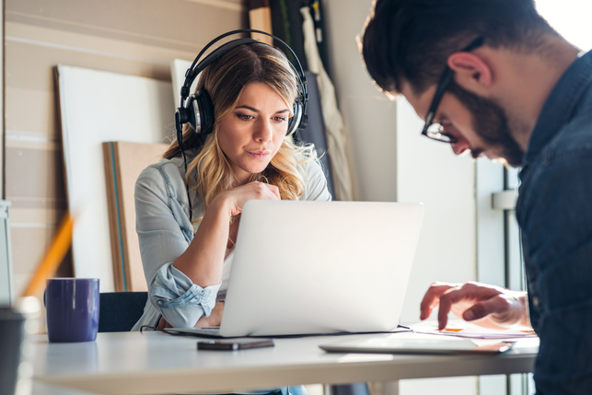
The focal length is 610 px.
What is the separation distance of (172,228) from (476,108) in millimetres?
834

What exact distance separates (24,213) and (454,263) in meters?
1.88

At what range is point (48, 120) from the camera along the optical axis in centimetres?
267

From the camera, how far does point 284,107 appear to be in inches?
66.6

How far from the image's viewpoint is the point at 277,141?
1.69 m

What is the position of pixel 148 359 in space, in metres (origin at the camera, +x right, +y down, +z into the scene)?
(-0.20, 0.22, 0.80)

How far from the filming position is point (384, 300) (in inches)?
43.8

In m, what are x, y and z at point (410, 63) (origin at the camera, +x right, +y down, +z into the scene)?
(0.17, -0.20, 0.93)

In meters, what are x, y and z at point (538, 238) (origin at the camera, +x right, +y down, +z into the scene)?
(0.27, 0.04, 0.67)

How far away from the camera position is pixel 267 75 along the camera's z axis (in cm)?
167

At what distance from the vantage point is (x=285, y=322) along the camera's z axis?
42.2 inches

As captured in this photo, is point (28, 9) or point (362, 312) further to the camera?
point (28, 9)

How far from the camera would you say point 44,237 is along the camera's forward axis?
2.65 m

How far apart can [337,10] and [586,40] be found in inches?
53.5

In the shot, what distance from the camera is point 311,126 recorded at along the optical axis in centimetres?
288

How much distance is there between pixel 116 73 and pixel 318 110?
980 mm

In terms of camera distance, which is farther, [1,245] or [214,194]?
[1,245]

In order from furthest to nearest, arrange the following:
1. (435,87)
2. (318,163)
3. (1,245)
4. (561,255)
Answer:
1. (1,245)
2. (318,163)
3. (435,87)
4. (561,255)

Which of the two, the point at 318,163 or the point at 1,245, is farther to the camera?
the point at 1,245

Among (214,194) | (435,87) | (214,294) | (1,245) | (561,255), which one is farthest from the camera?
(1,245)

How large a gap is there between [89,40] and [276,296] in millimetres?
2234

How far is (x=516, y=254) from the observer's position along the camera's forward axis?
2.69m

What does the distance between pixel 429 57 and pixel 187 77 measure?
82 cm
